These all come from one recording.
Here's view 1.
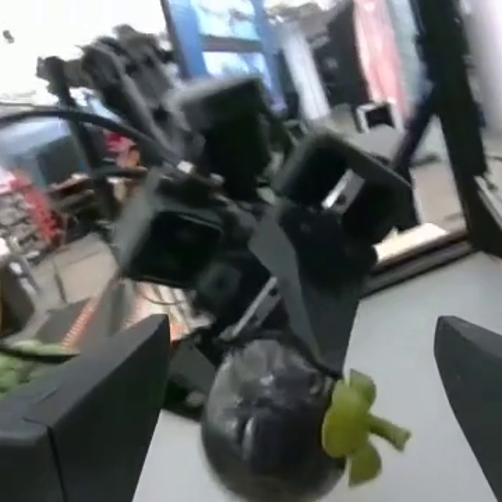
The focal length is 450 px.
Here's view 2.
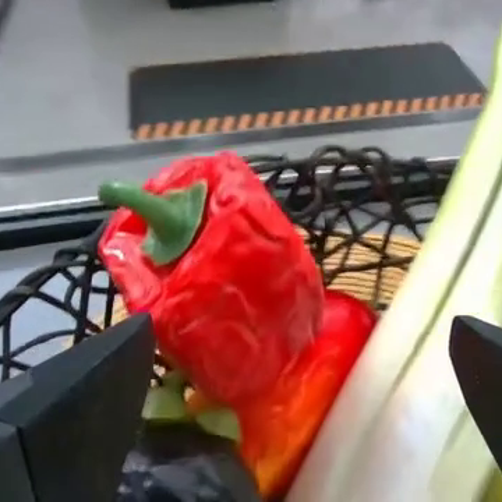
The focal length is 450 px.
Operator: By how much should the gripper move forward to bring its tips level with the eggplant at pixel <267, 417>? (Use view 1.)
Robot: 24 mm.
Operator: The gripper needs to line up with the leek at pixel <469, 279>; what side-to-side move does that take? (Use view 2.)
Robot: 64 mm right.
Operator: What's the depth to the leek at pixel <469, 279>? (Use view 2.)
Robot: 162 mm.
